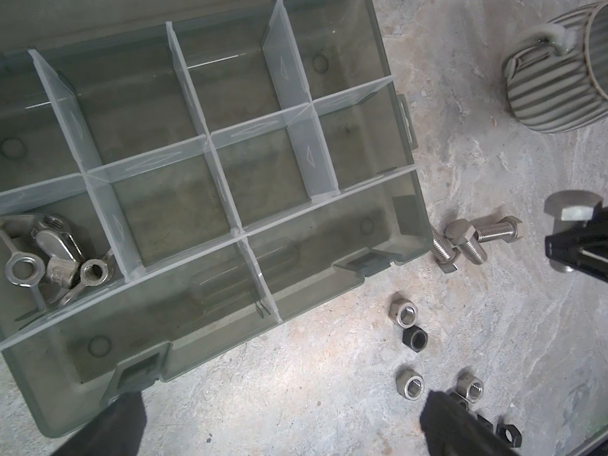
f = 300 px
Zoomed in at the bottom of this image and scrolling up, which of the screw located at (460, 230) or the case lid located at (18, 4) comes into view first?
the screw
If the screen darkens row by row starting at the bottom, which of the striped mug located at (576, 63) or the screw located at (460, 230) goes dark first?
the screw
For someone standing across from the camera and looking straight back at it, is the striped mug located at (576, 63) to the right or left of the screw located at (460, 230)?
left
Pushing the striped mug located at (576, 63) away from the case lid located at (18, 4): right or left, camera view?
right
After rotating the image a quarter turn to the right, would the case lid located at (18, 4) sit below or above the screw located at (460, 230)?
above
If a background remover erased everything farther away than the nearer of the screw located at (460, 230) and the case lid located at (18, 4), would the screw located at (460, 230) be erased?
yes
